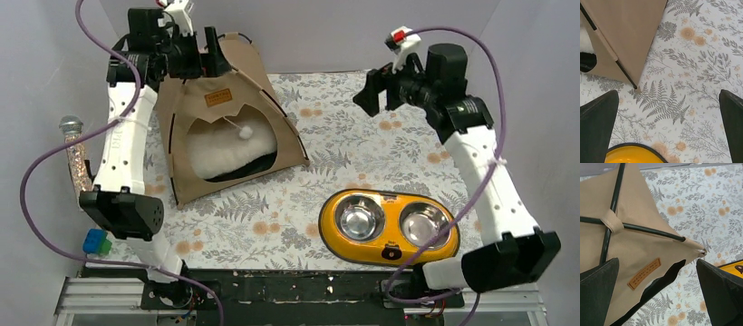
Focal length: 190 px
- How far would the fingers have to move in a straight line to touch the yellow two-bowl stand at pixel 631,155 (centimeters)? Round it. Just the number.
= 31
